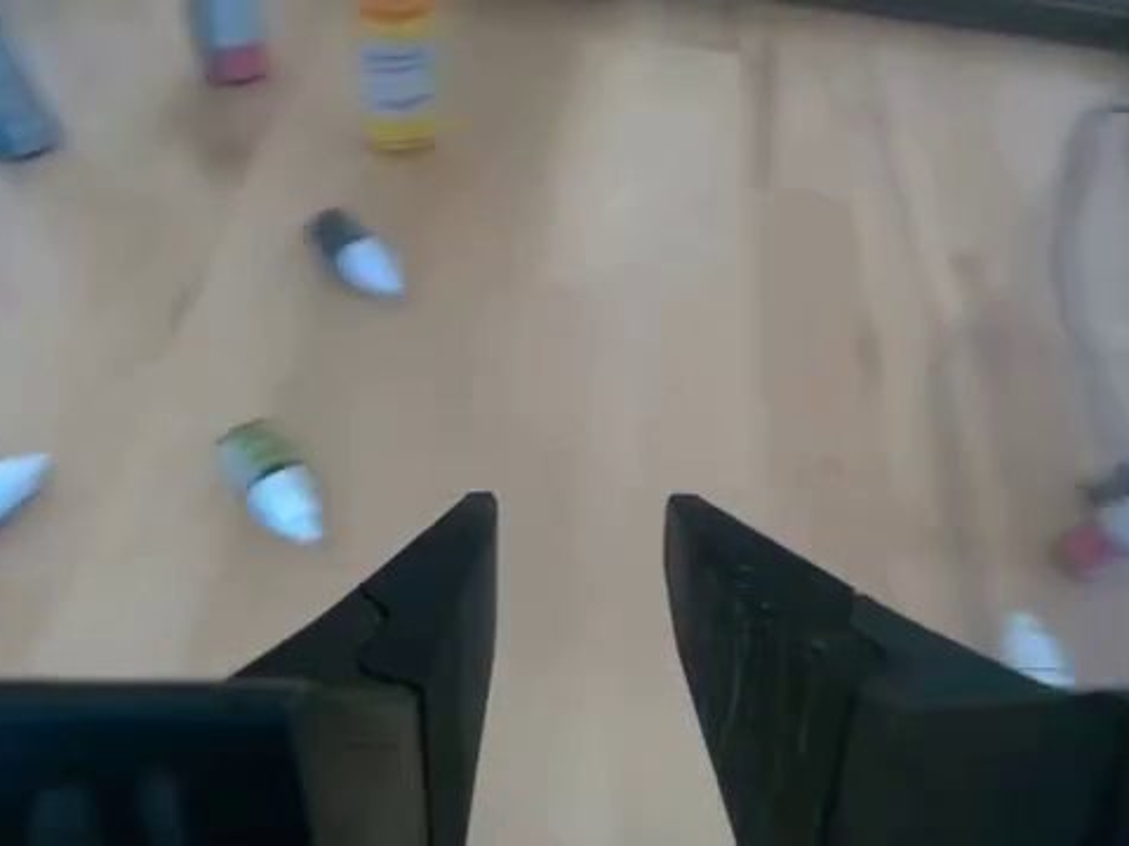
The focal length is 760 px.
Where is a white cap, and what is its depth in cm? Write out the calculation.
Location: (283, 494)
Opposite edges: (272, 472), (295, 541)
Size in pixels = sqrt((295 - 272)**2 + (541 - 472)**2) = 73 px
Physical size ~ 2.4 cm
Depth = focal length * physical size / size in pixels = 760 * 2.4 / 73 = 25.0 cm
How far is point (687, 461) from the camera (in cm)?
28.2
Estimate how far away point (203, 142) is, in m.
0.354
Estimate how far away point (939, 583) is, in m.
0.263
